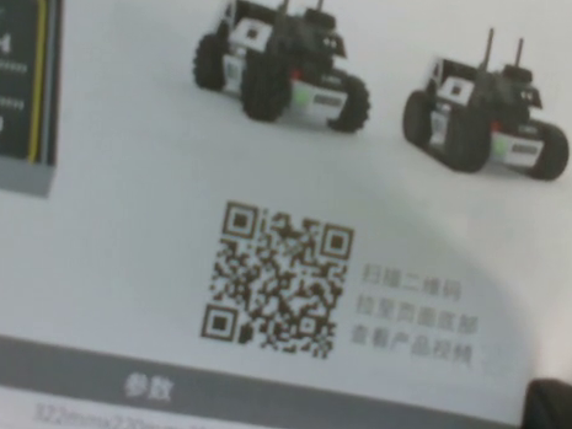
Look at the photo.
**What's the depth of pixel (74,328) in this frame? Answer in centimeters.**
Looks like 13.3 cm.

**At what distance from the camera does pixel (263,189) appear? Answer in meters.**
About 0.136 m from the camera.

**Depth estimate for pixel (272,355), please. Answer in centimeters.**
It's 13.4 cm away.

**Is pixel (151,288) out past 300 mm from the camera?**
no

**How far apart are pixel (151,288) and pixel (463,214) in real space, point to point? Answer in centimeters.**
It comes to 5.9 cm.

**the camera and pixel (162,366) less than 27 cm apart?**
yes

